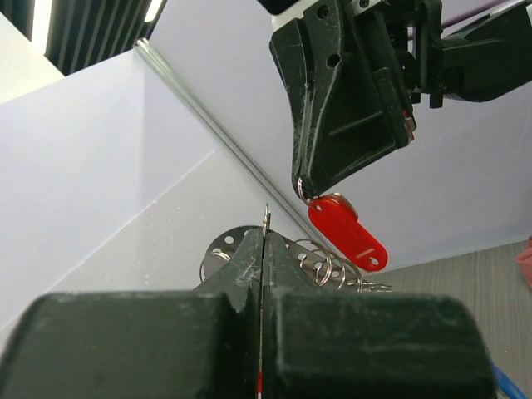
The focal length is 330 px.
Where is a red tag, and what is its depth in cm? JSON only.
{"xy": [349, 233], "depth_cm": 16.5}
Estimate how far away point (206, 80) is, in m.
0.90
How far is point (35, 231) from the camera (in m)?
0.62
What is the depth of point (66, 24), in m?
2.52
